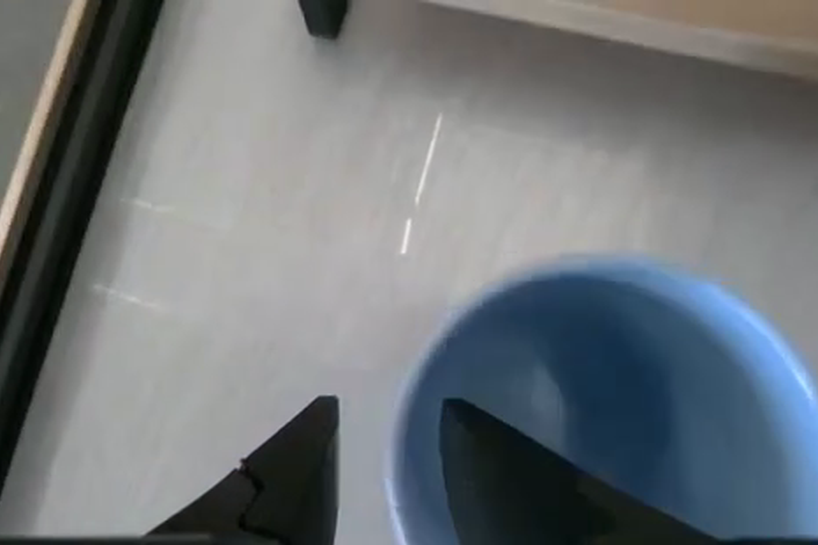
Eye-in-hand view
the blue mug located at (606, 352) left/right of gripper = right
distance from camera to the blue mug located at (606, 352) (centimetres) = 16
